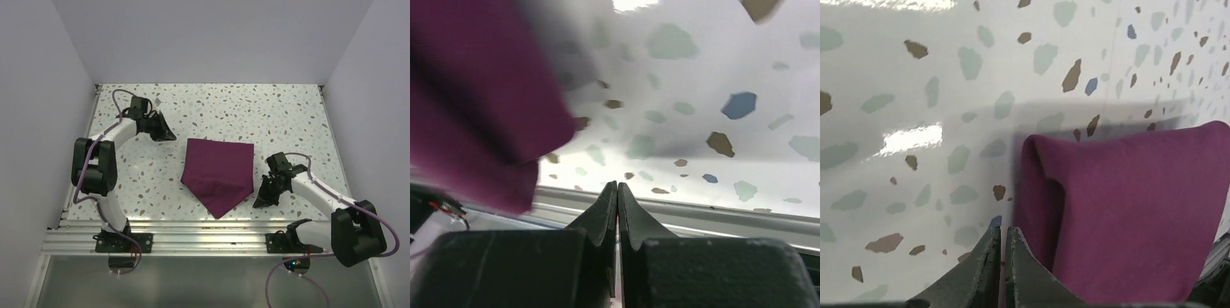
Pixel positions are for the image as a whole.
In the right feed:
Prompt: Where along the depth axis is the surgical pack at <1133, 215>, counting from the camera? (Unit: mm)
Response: Looks like 240 mm.

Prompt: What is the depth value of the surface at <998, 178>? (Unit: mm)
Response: The camera is 236 mm from the surface at <998, 178>.

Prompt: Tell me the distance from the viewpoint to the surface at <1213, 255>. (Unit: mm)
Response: I'd estimate 728 mm.

